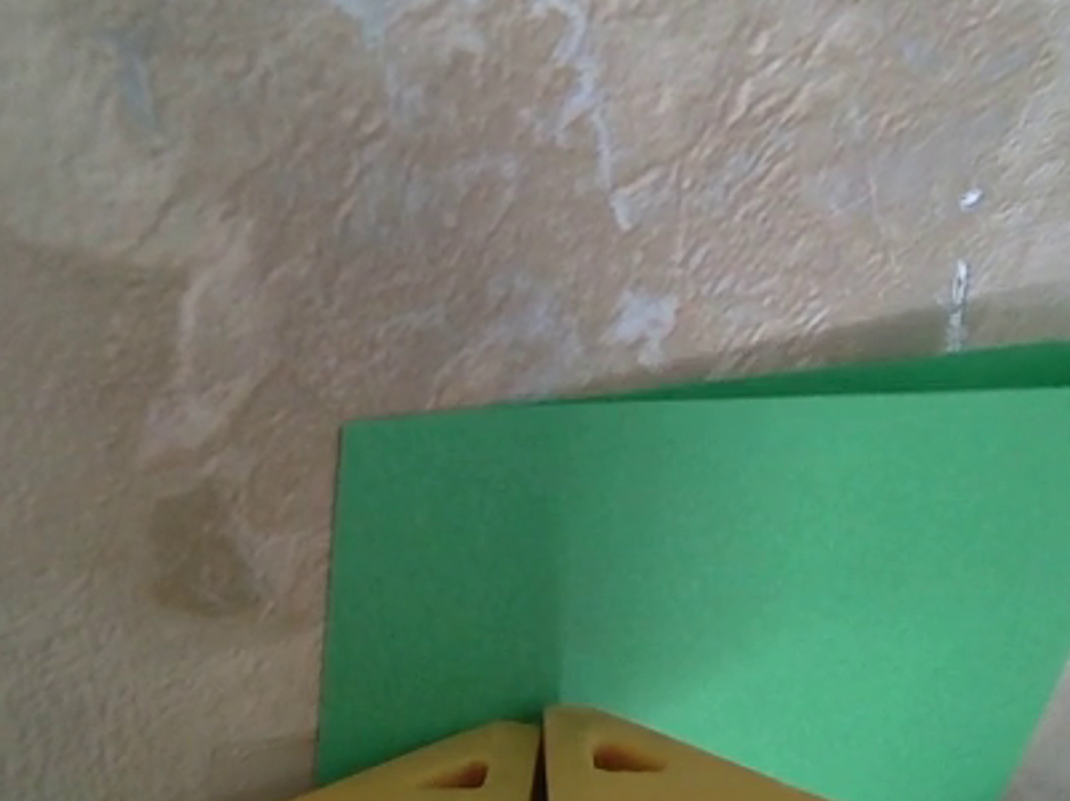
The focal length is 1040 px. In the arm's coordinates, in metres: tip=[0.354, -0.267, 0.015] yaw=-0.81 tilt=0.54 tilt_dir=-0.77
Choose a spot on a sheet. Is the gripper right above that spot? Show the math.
Sheet: pixel (749, 573)
Spot straight below the gripper: (530, 755)
Gap right in the image ≈ 0.022 m
Gap up in the image ≈ 0.014 m
Image right, in the arm's axes = (cos(yaw), sin(yaw)) = (cos(-0.81), sin(-0.81)) = (0.689, -0.724)
Image up, in the arm's axes = (-sin(yaw), cos(yaw)) = (0.724, 0.689)
Move = gap right × image right + gap up × image up = 0.022 × (0.689, -0.724) + 0.014 × (0.724, 0.689) = (0.025, -0.006) m
Goal = tip + move = (0.354, -0.267) + (0.025, -0.006) = (0.379, -0.273) m
Distance to move = √(0.025² + (-0.006)²) = 0.026 m
Lined up (within 0.02 m)? 0.026 ≥ 0.02, so no
